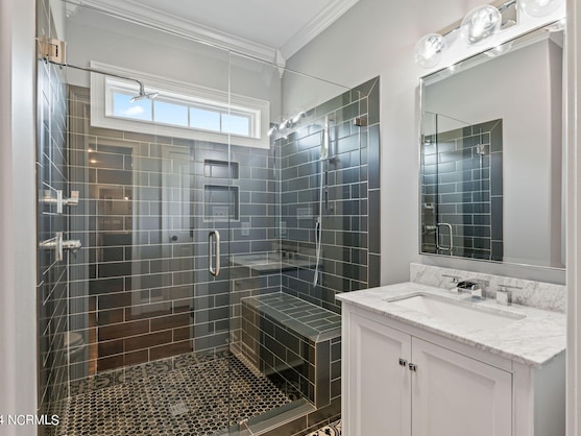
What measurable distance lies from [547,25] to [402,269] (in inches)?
54.3

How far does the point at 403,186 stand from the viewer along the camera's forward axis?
186cm

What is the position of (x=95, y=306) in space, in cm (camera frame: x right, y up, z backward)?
(-144, -65, -221)

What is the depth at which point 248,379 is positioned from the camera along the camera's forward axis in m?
2.19

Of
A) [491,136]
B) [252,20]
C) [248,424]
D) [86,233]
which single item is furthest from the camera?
[252,20]

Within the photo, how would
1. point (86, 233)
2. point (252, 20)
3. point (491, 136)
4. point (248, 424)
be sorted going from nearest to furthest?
point (491, 136)
point (248, 424)
point (86, 233)
point (252, 20)

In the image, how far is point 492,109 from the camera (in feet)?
4.70

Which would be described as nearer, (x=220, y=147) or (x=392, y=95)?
(x=392, y=95)

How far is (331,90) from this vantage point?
7.77 feet

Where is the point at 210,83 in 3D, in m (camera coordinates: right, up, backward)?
(-0.63, 1.05, -2.31)

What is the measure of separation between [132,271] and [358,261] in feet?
5.76

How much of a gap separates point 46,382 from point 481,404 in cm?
178

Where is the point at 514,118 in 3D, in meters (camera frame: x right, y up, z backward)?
(1.06, 0.47, -1.35)

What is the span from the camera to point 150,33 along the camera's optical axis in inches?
83.9

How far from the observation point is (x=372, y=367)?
1336mm

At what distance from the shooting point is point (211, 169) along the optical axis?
234 cm

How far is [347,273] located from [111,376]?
1.89 meters

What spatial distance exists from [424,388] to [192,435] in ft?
4.62

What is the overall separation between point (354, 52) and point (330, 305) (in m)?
1.98

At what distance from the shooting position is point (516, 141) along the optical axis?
1.34m

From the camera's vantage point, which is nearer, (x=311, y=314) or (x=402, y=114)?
(x=402, y=114)

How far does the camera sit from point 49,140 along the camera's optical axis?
57.6 inches

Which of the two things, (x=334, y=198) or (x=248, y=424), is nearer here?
(x=248, y=424)
